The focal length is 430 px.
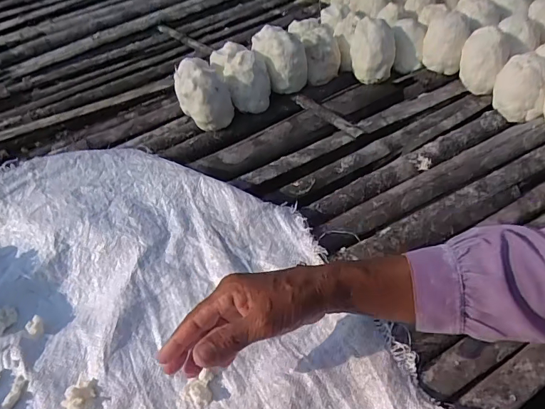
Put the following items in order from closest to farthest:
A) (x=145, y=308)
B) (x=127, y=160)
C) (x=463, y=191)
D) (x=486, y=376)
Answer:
(x=486, y=376)
(x=145, y=308)
(x=463, y=191)
(x=127, y=160)

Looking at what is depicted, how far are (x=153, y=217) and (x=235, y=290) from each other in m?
0.28

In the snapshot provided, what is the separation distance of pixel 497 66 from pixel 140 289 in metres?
0.65

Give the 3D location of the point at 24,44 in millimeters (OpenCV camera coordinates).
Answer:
(-605, -390, 1052)

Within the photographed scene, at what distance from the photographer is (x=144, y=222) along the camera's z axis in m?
0.60

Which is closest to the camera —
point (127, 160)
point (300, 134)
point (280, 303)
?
point (280, 303)

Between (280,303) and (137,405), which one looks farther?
(137,405)

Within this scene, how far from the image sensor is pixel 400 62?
2.561ft

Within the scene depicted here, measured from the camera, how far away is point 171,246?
1.900 ft

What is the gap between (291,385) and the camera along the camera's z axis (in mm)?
459

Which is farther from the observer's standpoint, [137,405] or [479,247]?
[137,405]

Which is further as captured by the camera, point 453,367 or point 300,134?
point 300,134

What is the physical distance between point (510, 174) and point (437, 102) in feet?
0.64

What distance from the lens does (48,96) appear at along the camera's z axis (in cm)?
96.0

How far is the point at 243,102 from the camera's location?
77.3 cm

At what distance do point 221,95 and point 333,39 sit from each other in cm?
23.7

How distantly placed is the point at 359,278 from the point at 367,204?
25.3cm

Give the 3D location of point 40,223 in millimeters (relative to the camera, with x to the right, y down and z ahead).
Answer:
(-330, 27, 613)

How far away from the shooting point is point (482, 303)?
35.6 cm

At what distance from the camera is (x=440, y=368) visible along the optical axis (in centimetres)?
46.3

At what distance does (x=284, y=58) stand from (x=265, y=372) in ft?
1.71

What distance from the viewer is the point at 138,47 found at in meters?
1.06

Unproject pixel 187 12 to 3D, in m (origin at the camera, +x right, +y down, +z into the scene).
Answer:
(-0.228, -0.511, 1.148)
